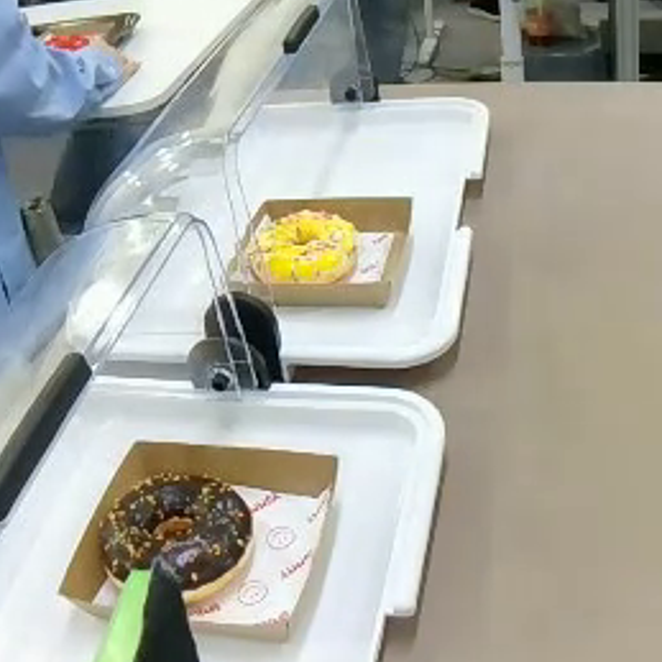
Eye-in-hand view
What would you say the width of the yellow donut at (x=310, y=249) is (cm)? Tell me briefly.
=> roughly 9.1 cm
Between the chocolate donut at (x=185, y=522) and the yellow donut at (x=310, y=249), which is nearer the lens? Tell me briefly.
=> Looks like the chocolate donut.
